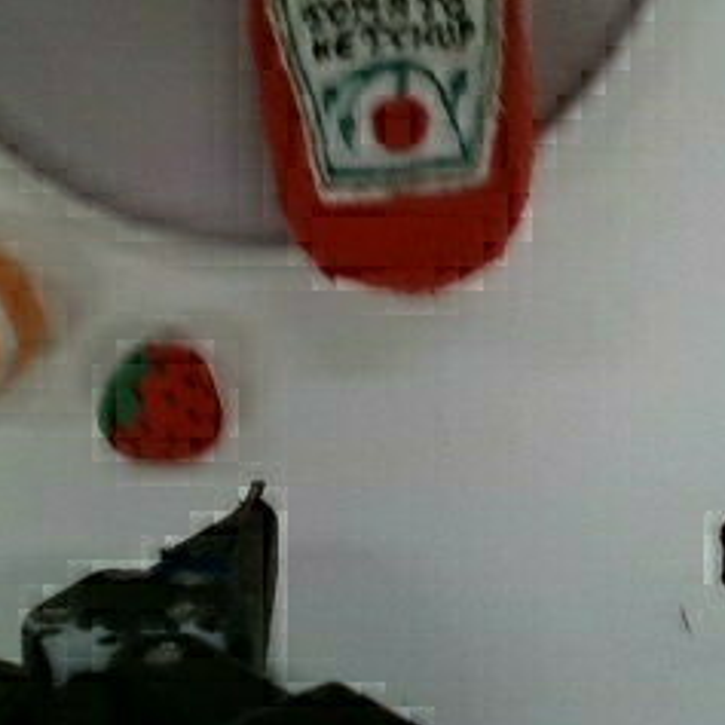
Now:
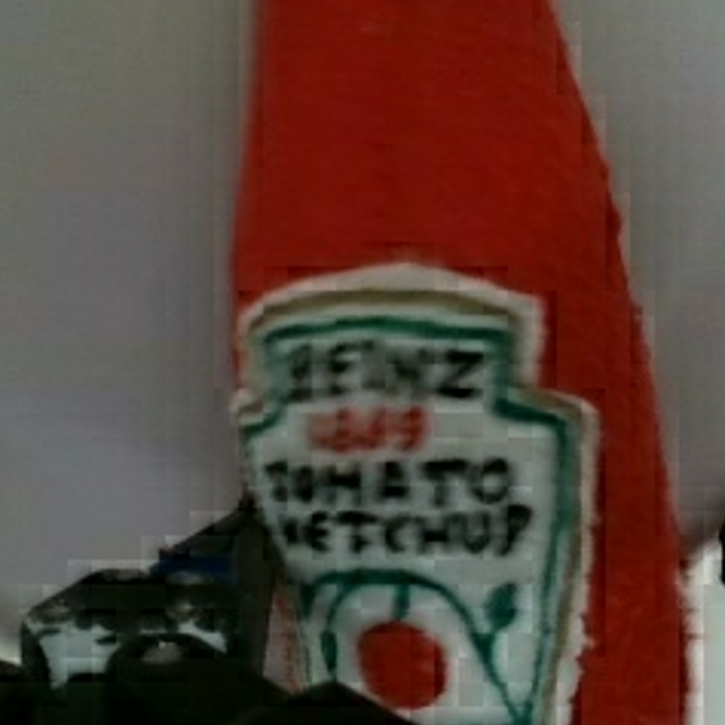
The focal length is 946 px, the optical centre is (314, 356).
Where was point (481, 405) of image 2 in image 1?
out of view
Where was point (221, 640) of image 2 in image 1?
on the gripper
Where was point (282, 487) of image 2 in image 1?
moved
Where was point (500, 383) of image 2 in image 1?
out of view
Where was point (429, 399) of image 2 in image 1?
out of view
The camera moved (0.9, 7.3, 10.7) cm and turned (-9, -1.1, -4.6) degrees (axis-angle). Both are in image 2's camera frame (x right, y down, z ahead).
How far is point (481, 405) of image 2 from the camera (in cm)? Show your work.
Same point in image 1: out of view, so can't triangulate
Depth ~ 14.8 cm
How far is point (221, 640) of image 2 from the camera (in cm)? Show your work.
Same point in image 1: it moves with the camera, so can't triangulate
Depth ~ 10.9 cm
